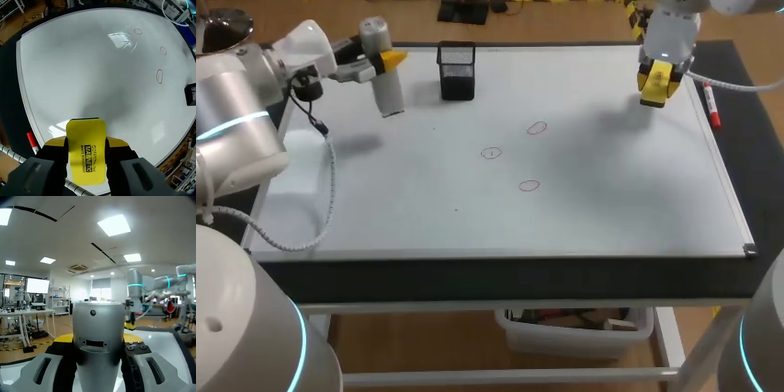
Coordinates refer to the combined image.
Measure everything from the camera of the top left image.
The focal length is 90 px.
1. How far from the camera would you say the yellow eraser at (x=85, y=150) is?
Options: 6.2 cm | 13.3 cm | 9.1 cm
9.1 cm
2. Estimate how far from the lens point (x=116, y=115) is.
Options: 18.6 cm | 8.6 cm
18.6 cm
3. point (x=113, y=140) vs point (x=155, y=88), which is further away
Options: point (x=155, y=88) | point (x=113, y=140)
point (x=155, y=88)
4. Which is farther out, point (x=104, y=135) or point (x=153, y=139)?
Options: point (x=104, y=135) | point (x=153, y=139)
point (x=153, y=139)
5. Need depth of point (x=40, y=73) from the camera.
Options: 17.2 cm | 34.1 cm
17.2 cm
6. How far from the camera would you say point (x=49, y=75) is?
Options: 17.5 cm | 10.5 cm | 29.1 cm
17.5 cm
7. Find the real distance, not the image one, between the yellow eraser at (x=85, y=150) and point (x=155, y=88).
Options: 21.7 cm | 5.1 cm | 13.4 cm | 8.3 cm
21.7 cm
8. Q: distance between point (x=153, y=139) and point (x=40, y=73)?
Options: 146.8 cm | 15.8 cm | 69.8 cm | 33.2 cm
33.2 cm
